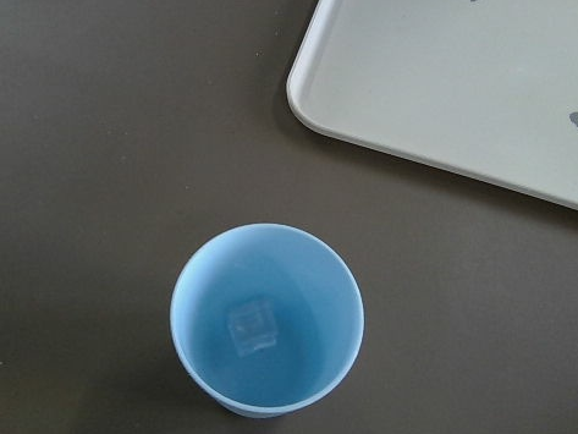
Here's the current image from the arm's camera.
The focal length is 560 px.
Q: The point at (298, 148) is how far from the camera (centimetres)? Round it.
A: 36 cm
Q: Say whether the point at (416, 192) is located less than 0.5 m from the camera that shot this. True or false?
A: True
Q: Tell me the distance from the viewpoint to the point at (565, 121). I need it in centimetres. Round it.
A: 39 cm
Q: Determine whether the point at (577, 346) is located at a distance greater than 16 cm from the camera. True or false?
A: True
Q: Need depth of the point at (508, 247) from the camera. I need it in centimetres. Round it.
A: 34 cm
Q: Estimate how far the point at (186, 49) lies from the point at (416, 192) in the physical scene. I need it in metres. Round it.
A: 0.19 m
